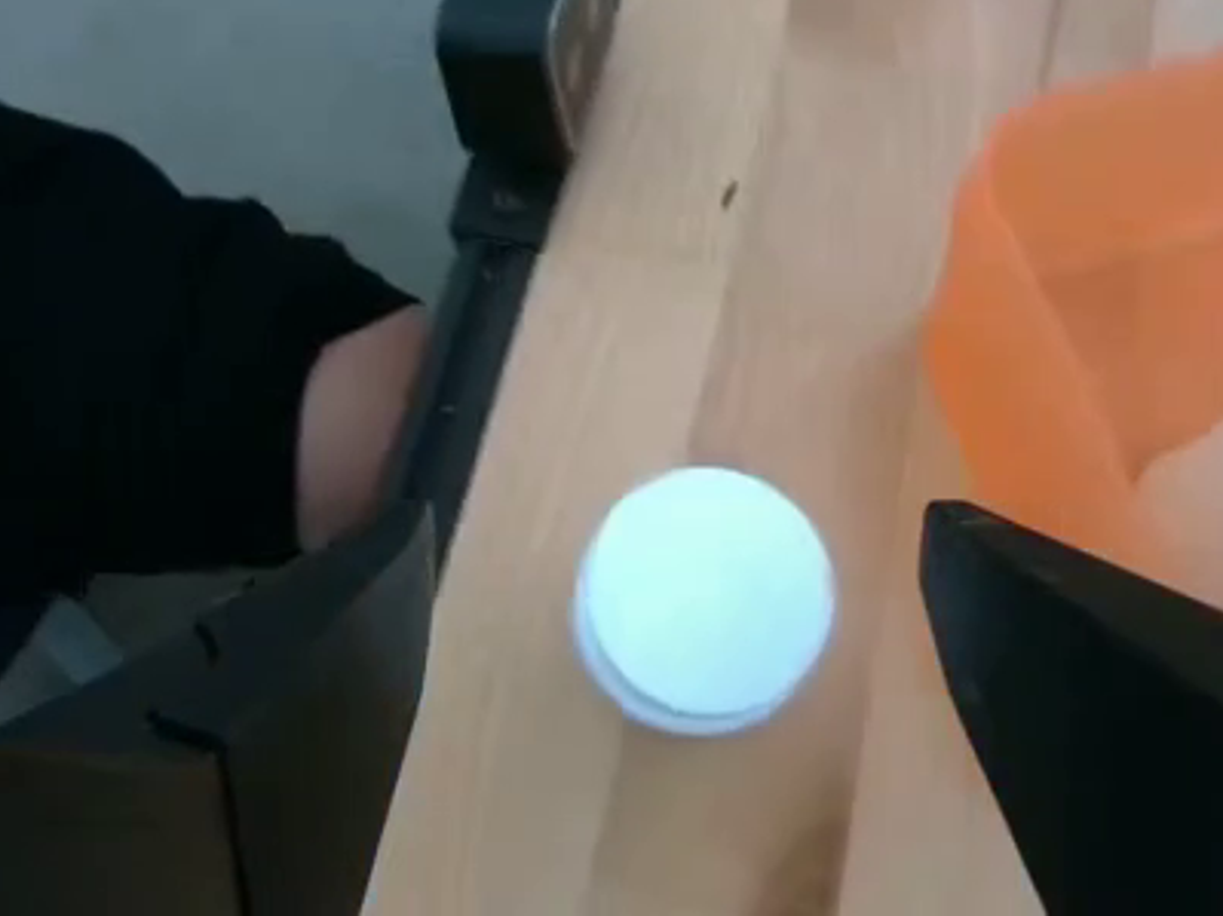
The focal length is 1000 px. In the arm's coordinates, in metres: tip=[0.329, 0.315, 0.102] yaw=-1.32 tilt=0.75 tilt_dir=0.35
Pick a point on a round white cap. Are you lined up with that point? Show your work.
Round white cap: at (706, 574)
Going straight down, the gripper lands at: (673, 587)
Gap right in the image ≈ 0.005 m
Gap up in the image ≈ 0.002 m
Image right, in the arm's axes = (cos(yaw), sin(yaw)) = (cos(-1.32), sin(-1.32)) = (0.248, -0.969)
Image up, in the arm's axes = (-sin(yaw), cos(yaw)) = (0.969, 0.248)
Move = gap right × image right + gap up × image up = 0.005 × (0.248, -0.969) + 0.002 × (0.969, 0.248) = (0.003, -0.004) m
New position = tip + move = (0.329, 0.315) + (0.003, -0.004) = (0.332, 0.311) m
Length of the move = √(0.003² + (-0.004)²) = 0.005 m
Lined up (within 0.02 m)? 0.005 < 0.02, so yes
